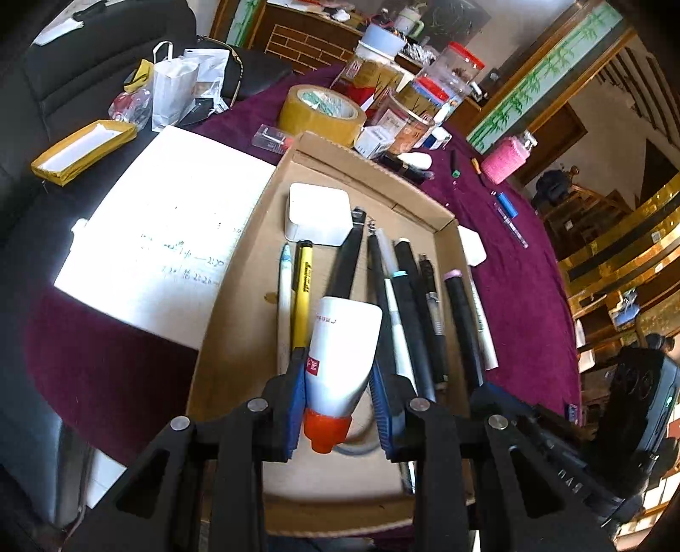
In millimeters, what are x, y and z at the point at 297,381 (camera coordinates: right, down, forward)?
(-16, 37, 95)

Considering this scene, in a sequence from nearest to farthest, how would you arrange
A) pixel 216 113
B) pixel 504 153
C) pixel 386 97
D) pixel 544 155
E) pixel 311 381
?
pixel 311 381
pixel 386 97
pixel 504 153
pixel 216 113
pixel 544 155

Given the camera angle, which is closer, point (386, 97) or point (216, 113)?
point (386, 97)

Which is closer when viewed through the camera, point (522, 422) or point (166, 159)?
point (522, 422)

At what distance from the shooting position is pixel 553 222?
261.4 centimetres

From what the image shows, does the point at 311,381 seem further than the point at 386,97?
No

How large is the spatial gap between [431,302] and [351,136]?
23.0cm

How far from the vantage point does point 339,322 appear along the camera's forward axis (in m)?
0.099

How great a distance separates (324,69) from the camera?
0.464m

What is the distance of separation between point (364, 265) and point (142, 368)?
19.3cm

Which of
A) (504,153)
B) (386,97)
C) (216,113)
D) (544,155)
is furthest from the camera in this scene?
(544,155)

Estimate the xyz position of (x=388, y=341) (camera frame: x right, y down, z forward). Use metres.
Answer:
(0.037, 0.042, 0.191)

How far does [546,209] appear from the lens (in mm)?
2577

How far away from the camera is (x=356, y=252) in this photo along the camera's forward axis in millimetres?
215

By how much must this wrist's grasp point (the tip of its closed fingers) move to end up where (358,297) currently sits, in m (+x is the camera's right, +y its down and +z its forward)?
(0.016, -0.026, 0.080)

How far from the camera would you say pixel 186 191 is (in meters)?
0.184

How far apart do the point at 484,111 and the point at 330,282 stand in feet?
4.441

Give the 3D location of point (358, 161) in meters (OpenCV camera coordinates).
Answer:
(0.020, -0.128, 0.245)

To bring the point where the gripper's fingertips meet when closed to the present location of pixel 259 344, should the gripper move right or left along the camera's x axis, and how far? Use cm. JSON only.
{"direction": "left", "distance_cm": 5.1}

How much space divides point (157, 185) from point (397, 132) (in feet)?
1.051

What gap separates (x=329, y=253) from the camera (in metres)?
0.216

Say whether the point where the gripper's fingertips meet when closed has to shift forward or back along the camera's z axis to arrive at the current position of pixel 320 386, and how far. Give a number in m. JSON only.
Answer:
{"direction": "back", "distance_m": 0.032}

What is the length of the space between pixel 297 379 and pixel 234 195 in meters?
0.177

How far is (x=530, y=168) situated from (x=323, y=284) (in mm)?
5413

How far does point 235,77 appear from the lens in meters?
0.743

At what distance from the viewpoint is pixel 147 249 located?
152mm

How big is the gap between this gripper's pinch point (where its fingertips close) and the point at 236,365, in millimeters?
68
